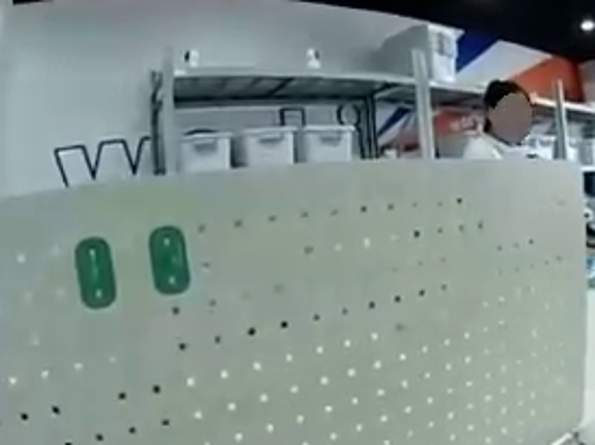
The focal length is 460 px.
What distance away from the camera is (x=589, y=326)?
2.966 ft

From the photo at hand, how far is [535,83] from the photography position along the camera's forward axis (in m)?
3.965

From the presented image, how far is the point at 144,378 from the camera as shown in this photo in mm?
294

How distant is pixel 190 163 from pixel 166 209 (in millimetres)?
1915

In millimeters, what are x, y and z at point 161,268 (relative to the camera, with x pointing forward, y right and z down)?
(302, -93, 29)

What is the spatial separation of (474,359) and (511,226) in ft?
0.462

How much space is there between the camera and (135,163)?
2.558 m

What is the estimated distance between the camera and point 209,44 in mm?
2746

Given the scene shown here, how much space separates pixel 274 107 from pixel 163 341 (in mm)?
2737

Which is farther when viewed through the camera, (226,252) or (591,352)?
(591,352)

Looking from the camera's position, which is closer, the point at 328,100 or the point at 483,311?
the point at 483,311

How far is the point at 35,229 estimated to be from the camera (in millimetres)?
268

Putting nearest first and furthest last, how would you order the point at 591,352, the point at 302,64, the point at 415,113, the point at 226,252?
the point at 226,252, the point at 591,352, the point at 302,64, the point at 415,113

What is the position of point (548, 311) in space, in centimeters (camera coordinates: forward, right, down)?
(45.8, 28.2, 10.0)

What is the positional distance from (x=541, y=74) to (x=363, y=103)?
2242 millimetres

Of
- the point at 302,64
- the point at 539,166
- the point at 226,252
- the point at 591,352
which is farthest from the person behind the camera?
the point at 302,64

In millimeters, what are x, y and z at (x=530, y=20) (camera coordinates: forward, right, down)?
(3781, 2157, -2058)

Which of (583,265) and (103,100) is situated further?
(103,100)

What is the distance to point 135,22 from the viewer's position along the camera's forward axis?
254.5 cm

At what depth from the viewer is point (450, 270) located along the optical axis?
39.7cm

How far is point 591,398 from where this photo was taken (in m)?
0.574

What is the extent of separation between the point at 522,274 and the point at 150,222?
0.365 meters

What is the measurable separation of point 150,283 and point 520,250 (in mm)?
358
